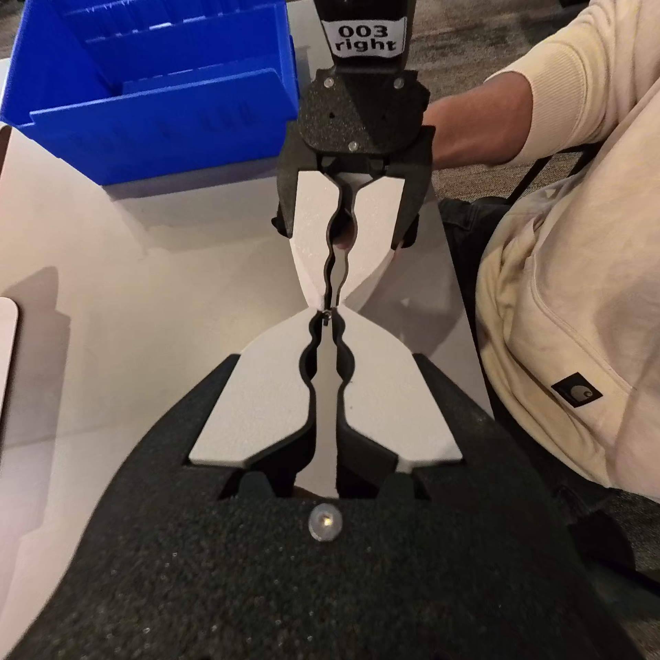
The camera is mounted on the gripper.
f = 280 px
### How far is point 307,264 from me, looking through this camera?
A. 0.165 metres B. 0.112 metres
A

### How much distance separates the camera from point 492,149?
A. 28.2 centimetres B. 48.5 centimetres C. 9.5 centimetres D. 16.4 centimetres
A

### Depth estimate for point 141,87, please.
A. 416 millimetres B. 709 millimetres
A

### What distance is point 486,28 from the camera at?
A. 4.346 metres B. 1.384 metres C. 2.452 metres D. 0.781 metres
B

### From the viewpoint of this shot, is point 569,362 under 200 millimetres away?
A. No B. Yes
A

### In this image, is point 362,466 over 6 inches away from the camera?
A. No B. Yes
A

